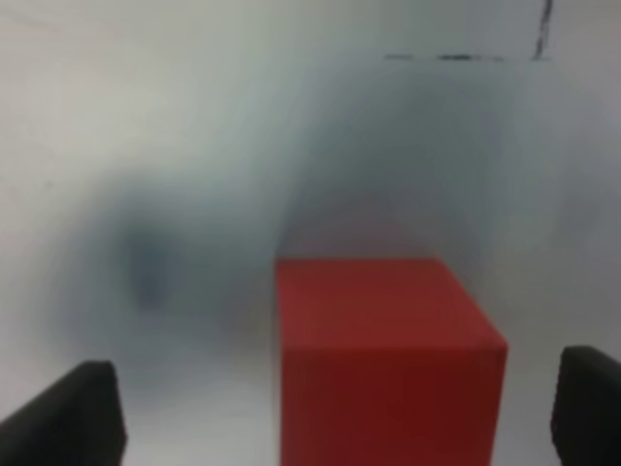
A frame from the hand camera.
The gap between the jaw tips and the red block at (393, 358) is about 0.9 inches.
